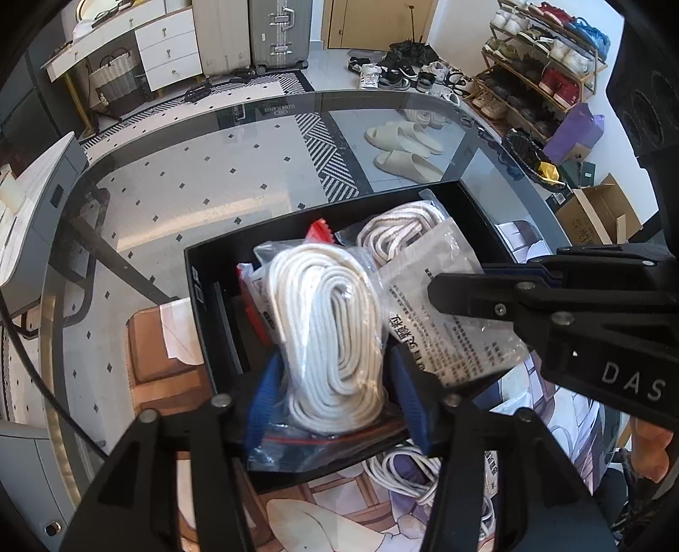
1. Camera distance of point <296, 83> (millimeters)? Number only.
1097
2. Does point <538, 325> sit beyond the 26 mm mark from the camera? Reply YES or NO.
YES
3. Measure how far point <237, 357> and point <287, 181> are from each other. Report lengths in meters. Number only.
0.752
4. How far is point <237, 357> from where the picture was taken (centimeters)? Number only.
13.3
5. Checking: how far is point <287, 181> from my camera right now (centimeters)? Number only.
78.2
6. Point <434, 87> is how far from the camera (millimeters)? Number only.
1191
